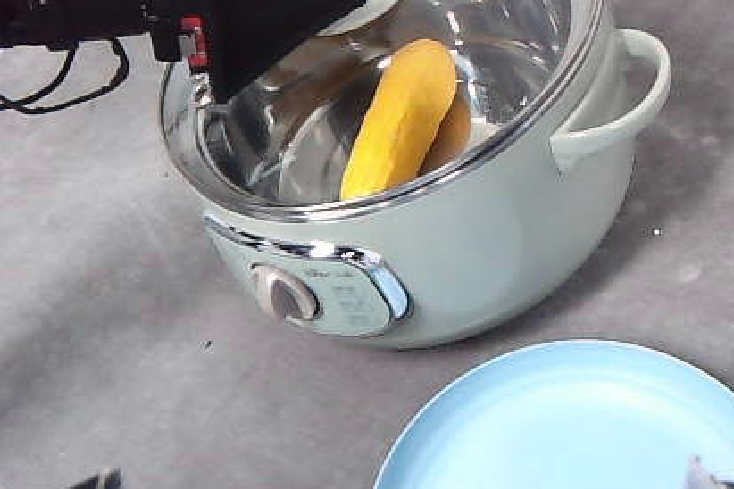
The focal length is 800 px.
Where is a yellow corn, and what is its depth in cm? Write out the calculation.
Position in the image: (411, 99)
Opposite edges: (368, 110), (432, 141)
Span in pixels = √((432 − 368)² + (141 − 110)²) = 71 px
Actual span ≈ 4.1 cm
Distance from the camera = focal length × actual span / span in pixels = 800 × 4.1 / 71 = 46.2 cm
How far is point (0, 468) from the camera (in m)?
0.528
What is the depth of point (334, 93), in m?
0.514
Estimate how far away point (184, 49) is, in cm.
35.3
